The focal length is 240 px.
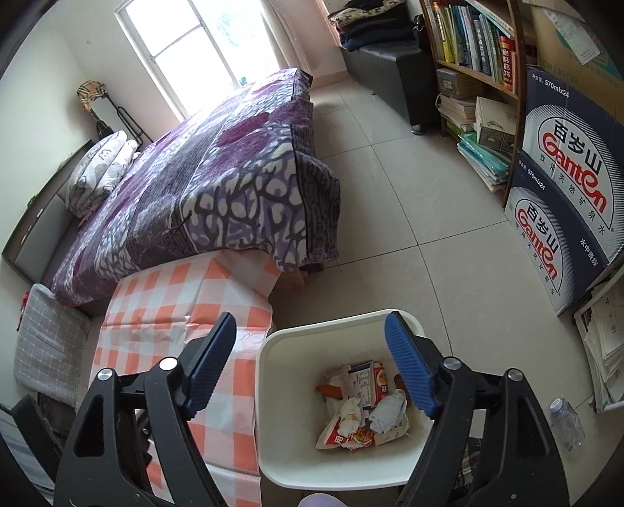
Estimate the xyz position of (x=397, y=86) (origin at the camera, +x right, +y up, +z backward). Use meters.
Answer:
(0.355, 0.702, -0.777)

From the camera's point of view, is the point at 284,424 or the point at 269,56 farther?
the point at 269,56

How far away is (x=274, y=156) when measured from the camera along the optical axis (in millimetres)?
452

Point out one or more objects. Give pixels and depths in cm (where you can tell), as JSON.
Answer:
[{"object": "plastic bottle", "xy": [568, 423]}, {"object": "purple blanket", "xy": [218, 187], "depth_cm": 46.1}, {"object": "bin", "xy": [281, 390], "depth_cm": 32.5}]

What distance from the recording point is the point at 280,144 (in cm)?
47.7

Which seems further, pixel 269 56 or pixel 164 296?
pixel 269 56

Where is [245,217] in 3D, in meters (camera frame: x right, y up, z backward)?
(-0.133, 0.074, -0.464)

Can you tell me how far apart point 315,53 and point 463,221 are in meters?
2.049

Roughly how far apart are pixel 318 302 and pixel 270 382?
13.38 inches

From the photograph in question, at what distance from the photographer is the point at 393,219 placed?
2.317ft

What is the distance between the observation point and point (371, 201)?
78.5 centimetres

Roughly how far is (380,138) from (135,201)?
1.051m

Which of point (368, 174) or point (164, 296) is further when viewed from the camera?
point (368, 174)

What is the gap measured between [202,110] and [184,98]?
3.138 ft

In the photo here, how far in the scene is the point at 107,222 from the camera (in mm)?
775

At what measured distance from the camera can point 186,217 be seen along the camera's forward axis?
0.492 meters

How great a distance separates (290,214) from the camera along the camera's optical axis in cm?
45.4

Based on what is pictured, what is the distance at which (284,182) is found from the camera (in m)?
0.444
